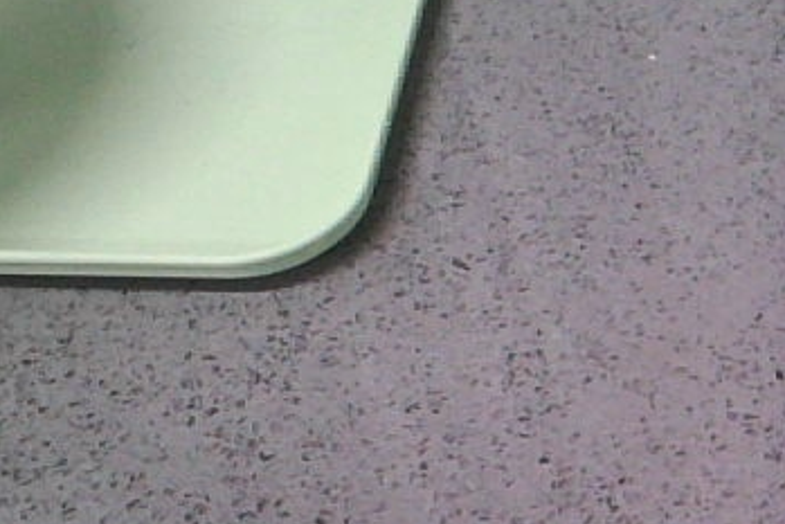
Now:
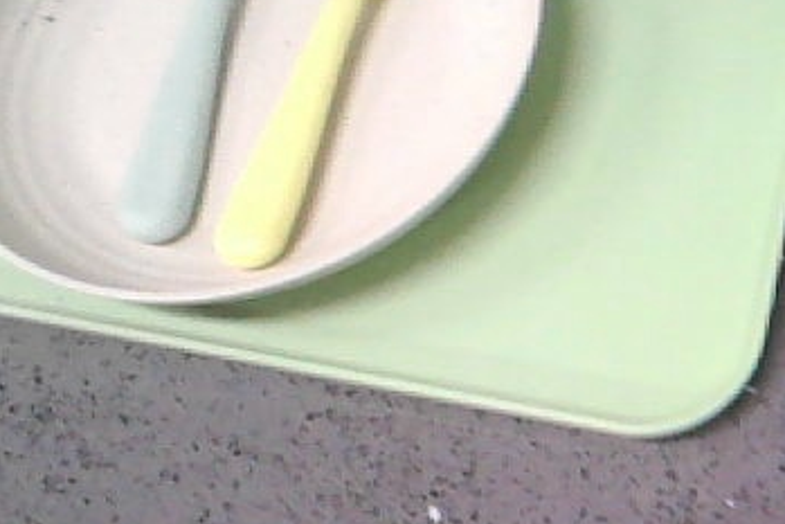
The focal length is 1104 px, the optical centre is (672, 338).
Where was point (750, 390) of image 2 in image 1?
[363, 230]
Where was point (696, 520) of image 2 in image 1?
[308, 345]
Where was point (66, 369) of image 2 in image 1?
out of view
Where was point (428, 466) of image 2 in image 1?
[22, 341]
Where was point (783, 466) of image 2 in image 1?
[398, 292]
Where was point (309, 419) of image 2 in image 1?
out of view
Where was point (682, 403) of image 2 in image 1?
[290, 243]
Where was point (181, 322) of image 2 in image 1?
out of view
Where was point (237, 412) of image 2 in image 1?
out of view
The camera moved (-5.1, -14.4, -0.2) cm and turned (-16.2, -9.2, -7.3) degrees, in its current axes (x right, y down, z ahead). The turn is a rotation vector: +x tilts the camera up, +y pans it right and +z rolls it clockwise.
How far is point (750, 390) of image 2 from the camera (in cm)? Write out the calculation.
Match in image 1: (363, 230)
Lens distortion: small
With the camera's turn undone = (363, 230) rotated by (16.2, 9.2, 7.3) degrees = (570, -124)
Shift in y = -124 − 390 = -514 px
Pixels from centre = -124 − 338 = -462 px
Depth = (focal length × move down − pixels from centre × move ahead) ÷ shift = (1104 × (-14.4) − (-462) × (-0.2)) ÷ (-514) = (-15897.6 − 92.4) ÷ (-514) = -15990 ÷ (-514) = 31.1 cm
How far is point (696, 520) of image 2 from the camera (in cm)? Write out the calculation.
Match in image 1: (308, 345)
Lens distortion: small
With the camera's turn undone = (308, 345) rotated by (16.2, 9.2, 7.3) degrees = (507, -5)
Shift in y = -5 − 520 = -525 px
Pixels from centre = -5 − 338 = -343 px
Depth = (focal length × move down − pixels from centre × move ahead) ÷ shift = (1104 × (-14.4) − (-343) × (-0.2)) ÷ (-525) = (-15897.6 − 68.6) ÷ (-525) = -15966.2 ÷ (-525) = 30.4 cm
